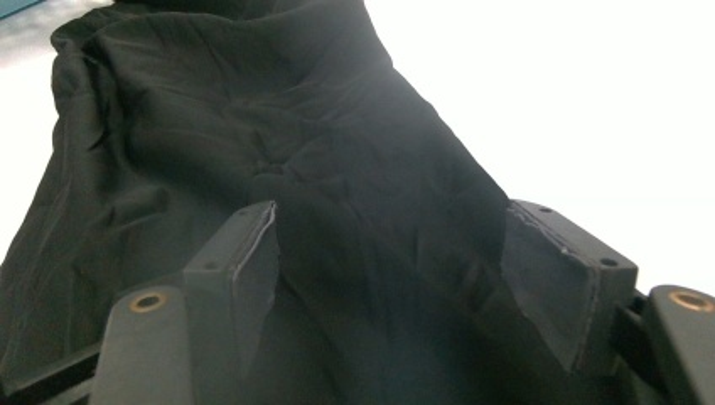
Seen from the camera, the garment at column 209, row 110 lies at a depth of 19.3 centimeters.
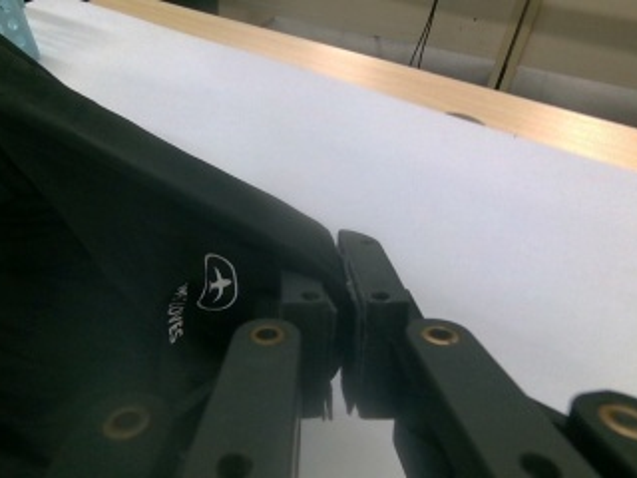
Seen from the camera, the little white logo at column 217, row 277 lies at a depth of 10.8 centimeters.
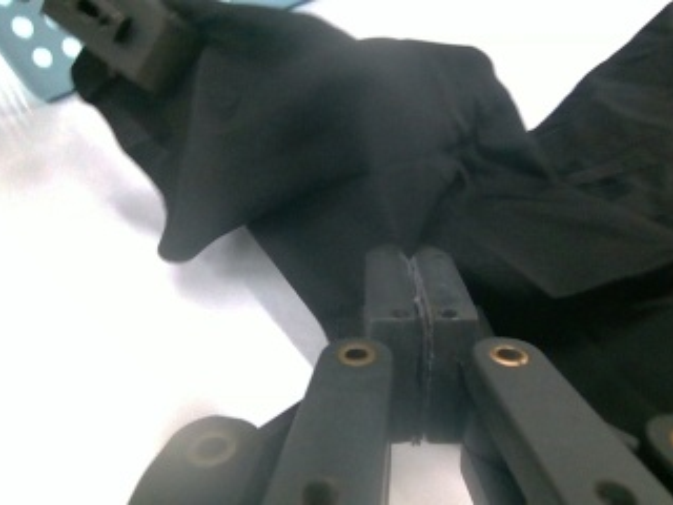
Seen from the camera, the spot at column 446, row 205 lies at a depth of 16.4 centimeters.
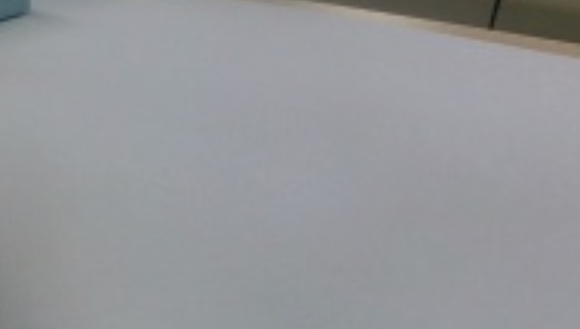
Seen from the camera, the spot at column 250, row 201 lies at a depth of 27.0 centimeters.
